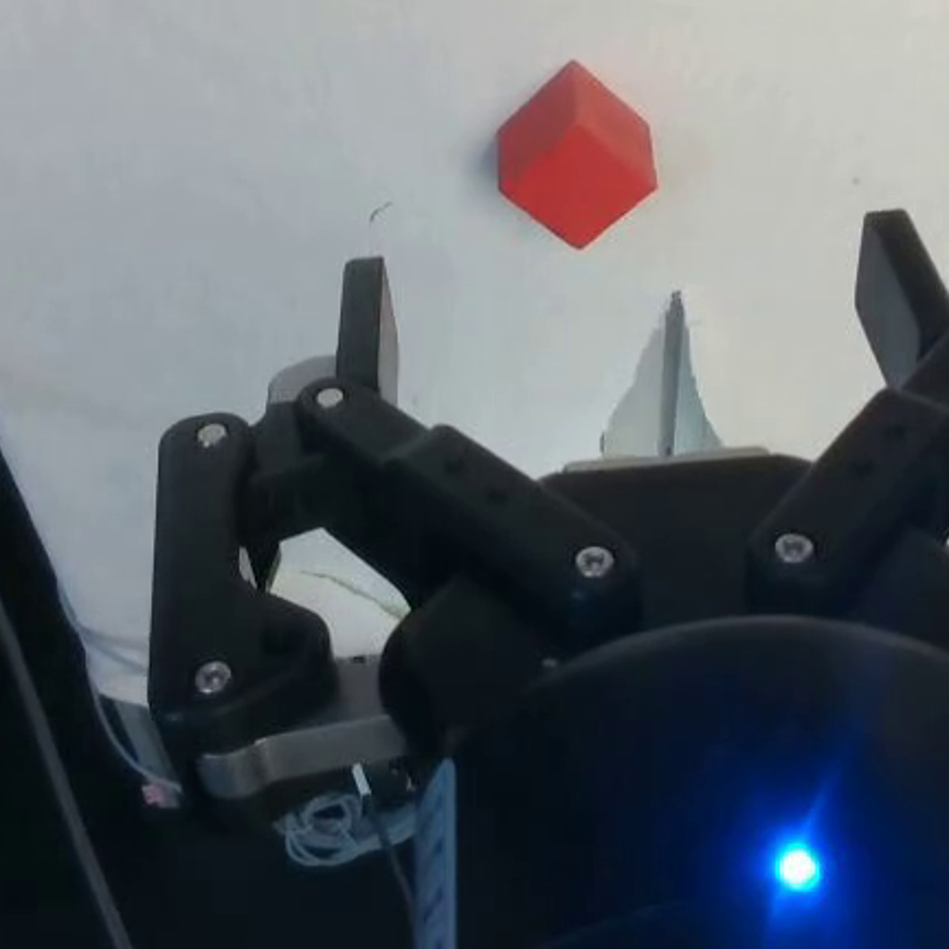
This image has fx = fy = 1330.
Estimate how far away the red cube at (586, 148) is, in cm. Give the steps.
Actual size ~ 6.7 cm
Edge pixels: (523, 208), (630, 108)
Size in pixels = sqrt((630 - 523)**2 + (208 - 108)**2) = 146 px
Depth = focal length * actual size / size in pixels = 1330 * 6.7 / 146 = 61.0 cm
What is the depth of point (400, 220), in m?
0.651
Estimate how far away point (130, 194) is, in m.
0.646
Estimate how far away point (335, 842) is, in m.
1.032
